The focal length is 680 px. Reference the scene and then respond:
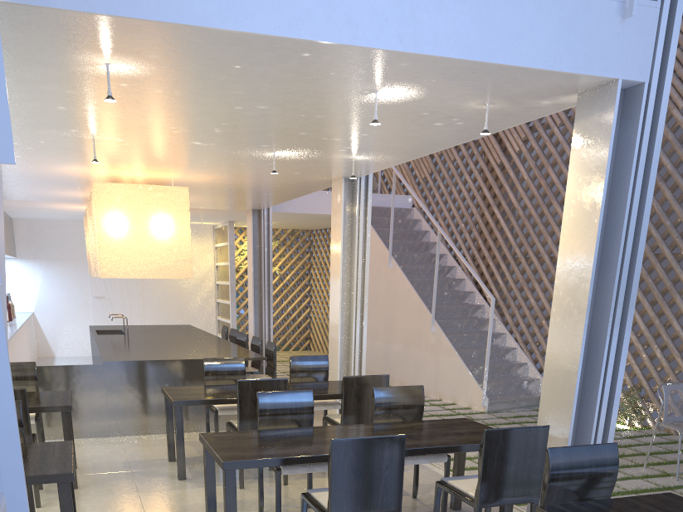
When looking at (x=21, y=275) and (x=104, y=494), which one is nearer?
(x=104, y=494)

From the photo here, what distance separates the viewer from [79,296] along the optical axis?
22.2 ft

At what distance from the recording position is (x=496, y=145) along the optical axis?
518cm

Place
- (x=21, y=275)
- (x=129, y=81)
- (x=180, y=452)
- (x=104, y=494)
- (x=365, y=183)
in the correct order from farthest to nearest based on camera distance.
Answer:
(x=21, y=275)
(x=365, y=183)
(x=180, y=452)
(x=104, y=494)
(x=129, y=81)

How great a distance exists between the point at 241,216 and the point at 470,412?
9.28 feet

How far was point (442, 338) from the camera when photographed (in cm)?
460

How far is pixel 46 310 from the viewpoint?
262 inches

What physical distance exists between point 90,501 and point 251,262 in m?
3.24

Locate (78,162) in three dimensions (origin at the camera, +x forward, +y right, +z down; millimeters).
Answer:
(3298, -1151, -383)

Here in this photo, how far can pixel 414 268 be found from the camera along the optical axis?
5.24m

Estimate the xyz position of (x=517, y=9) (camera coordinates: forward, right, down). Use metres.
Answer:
(1.83, 0.39, -0.50)

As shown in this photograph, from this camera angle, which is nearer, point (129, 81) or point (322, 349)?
point (129, 81)

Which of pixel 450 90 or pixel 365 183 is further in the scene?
pixel 365 183

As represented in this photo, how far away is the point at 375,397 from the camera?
7.66 ft

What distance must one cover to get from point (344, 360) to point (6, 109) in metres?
2.92

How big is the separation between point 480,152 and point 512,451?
3908 mm

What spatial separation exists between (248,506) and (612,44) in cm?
163

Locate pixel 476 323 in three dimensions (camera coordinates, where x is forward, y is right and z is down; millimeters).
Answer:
(4880, 929, 447)

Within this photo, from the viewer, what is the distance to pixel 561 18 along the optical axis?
188 centimetres

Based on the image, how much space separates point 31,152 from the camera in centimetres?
305

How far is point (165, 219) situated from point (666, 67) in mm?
2272

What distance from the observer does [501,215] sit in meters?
5.08

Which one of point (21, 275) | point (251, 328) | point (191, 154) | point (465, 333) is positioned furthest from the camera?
point (21, 275)
